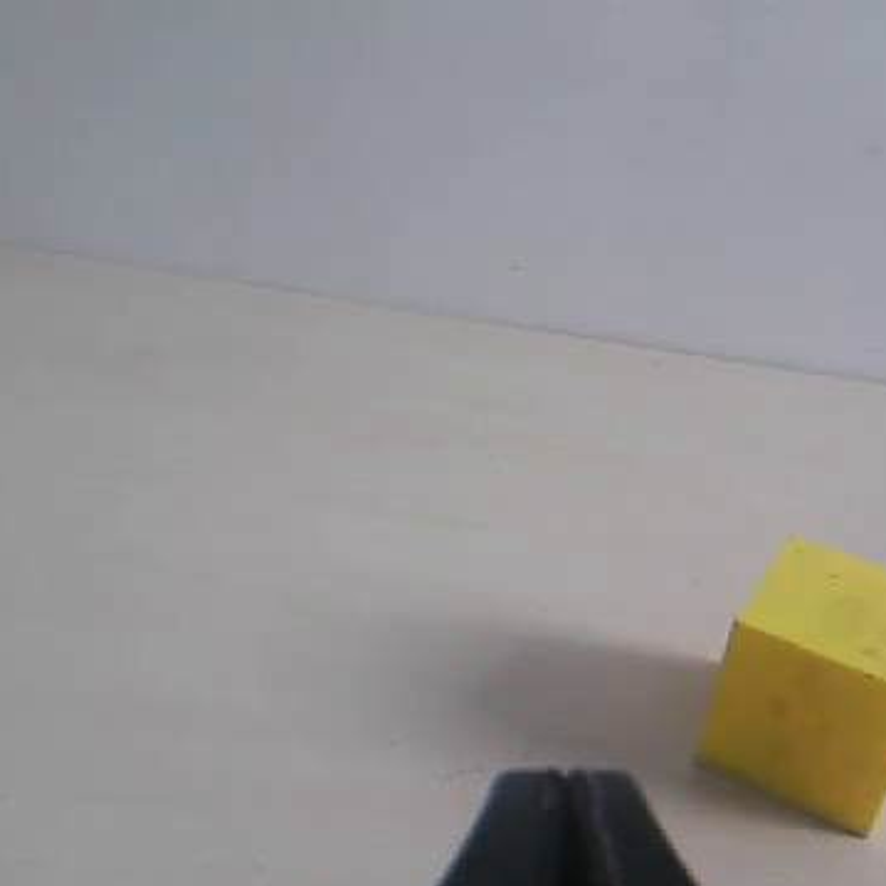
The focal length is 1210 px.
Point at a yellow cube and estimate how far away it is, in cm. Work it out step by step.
Location: (840, 640)
Edge pixels: (775, 793), (869, 565)
Apparent size = √((869 − 775)² + (793 − 565)²) = 247 px
Real size ≈ 8.1 cm
Distance = focal length × real size ÷ apparent size = 1210 × 8.1 ÷ 247 = 39.7 cm
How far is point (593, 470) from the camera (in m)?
0.558
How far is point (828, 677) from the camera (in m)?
0.364
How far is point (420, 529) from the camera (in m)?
0.495
